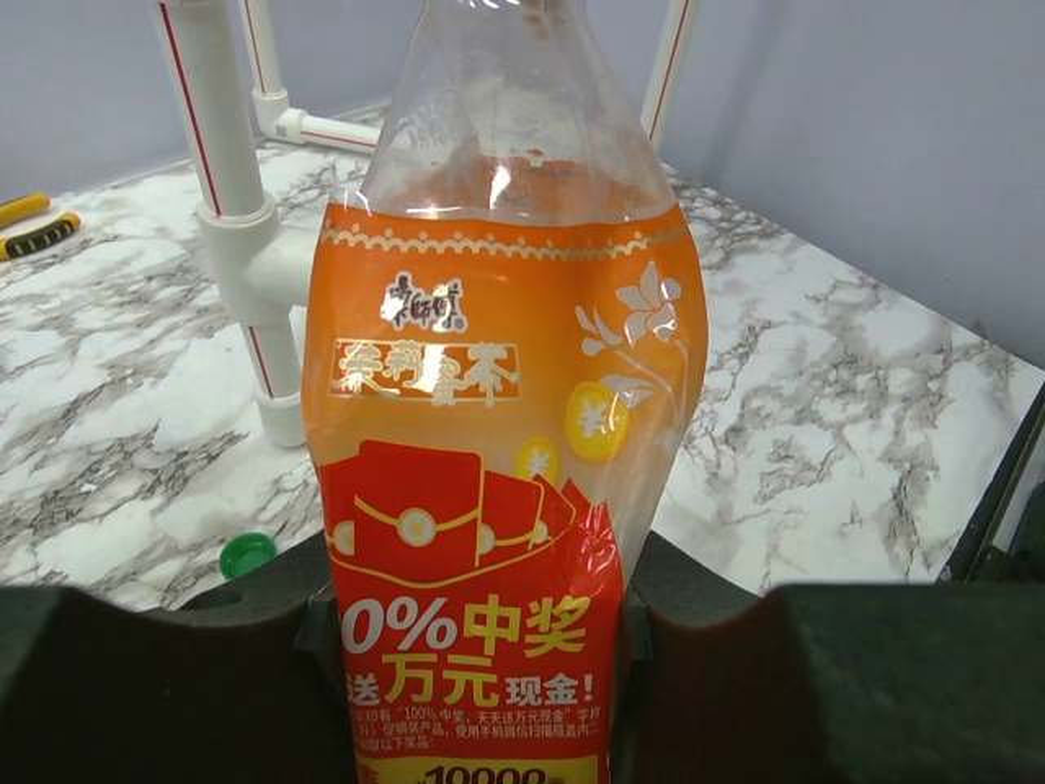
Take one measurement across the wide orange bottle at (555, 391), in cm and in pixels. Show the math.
True size: about 5.3 cm
Opposite edges: (306, 391), (699, 391)
Apparent size = 699 - 306 = 393 px
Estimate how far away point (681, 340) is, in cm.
8.8
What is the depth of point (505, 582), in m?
0.075
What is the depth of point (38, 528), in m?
0.356
